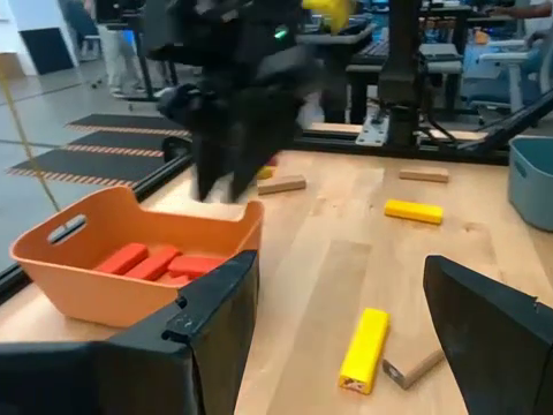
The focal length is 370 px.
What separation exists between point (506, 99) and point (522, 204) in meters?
2.07

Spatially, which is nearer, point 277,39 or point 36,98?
point 277,39

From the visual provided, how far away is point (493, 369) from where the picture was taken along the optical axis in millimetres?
70

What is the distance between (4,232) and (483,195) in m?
2.50

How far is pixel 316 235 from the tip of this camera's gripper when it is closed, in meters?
0.36

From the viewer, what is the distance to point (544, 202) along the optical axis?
409 mm

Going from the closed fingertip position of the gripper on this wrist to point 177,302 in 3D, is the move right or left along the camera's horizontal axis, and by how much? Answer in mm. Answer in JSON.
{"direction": "left", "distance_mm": 41}

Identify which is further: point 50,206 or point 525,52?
point 50,206

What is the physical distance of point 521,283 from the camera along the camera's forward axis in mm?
358

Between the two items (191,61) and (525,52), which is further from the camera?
(525,52)

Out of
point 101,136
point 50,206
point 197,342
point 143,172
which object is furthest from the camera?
point 101,136

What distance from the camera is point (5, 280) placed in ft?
1.36

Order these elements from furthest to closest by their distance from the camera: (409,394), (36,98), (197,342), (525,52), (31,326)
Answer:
(36,98) > (525,52) > (31,326) > (409,394) > (197,342)

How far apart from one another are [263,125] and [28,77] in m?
6.67

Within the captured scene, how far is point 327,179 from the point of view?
0.60 meters

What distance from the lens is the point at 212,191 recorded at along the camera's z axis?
0.30 meters

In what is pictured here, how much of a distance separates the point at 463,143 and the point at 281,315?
0.48 m

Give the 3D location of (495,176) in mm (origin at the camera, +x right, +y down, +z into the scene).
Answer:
(354, -50, 566)

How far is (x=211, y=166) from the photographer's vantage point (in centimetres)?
30.5

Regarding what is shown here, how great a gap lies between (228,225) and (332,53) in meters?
0.93

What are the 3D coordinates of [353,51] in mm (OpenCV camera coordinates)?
(245, -495, 1167)

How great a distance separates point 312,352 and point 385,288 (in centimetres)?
10.7

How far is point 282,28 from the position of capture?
0.29 meters

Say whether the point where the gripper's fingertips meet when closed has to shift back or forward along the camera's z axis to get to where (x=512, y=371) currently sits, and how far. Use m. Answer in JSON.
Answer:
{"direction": "back", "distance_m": 0.044}

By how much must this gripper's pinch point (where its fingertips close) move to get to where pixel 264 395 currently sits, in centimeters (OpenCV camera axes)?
(-3.0, 12.3, 17.5)

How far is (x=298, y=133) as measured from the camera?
0.919ft

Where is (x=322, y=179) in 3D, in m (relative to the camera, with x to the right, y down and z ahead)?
(0.076, -0.046, 0.607)
